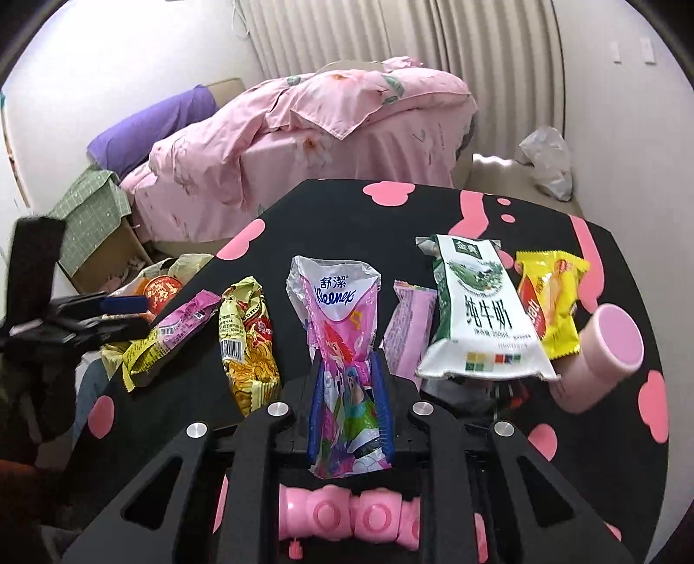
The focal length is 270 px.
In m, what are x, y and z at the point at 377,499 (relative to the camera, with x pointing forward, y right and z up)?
(0.106, 0.015, -0.105)

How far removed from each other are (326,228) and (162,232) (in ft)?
4.635

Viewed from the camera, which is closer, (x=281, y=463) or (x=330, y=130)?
(x=281, y=463)

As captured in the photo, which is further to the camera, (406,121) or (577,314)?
(406,121)

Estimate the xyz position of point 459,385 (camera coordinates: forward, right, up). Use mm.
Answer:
(141, 66, -55)

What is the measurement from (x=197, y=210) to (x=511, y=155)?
2.125 m

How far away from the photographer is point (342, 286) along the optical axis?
0.408ft

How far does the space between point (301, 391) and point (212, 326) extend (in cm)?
18.1

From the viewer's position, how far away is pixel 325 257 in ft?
0.908

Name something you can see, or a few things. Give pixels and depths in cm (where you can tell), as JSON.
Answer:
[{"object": "pink Kleenex tissue pack", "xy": [343, 347], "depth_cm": 11.3}, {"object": "cardboard box", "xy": [112, 260]}, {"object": "pink cup", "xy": [603, 356]}, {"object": "pale pink wrapper", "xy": [410, 330], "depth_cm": 17.9}, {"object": "pink caterpillar toy", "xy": [347, 516], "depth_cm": 9.8}]

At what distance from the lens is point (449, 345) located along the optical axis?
131mm

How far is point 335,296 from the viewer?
0.122 m

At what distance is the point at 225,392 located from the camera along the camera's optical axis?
0.182 metres

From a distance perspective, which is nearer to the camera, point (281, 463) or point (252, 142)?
point (281, 463)

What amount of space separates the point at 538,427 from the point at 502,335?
79mm

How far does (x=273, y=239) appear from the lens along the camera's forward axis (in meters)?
0.313

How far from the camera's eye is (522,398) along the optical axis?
124 mm

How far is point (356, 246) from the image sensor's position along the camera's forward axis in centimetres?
28.3
